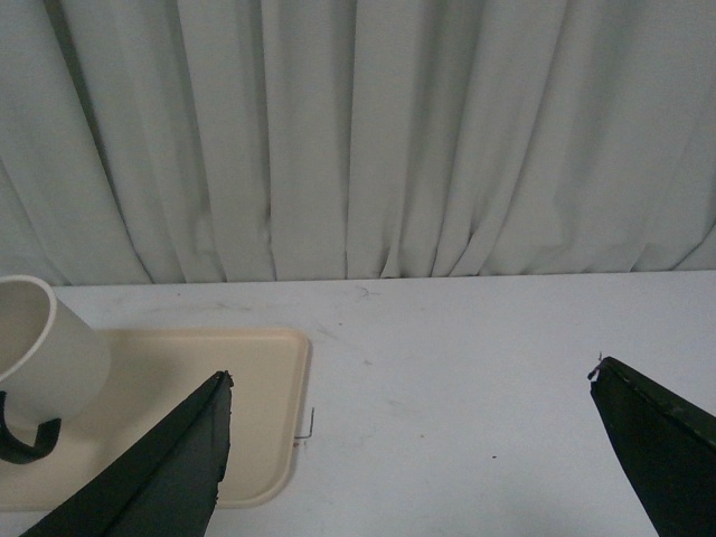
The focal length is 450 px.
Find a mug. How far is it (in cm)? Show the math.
Location: (56, 358)
Opposite edges: (55, 295), (55, 444)
Apparent span = 444 - 295 = 149 px
Actual span ≈ 11.5 cm
Depth = focal length × actual span / apparent span = 450 × 11.5 / 149 = 34.7 cm
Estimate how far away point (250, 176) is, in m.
0.521
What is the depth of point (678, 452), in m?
0.075
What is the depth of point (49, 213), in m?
0.544
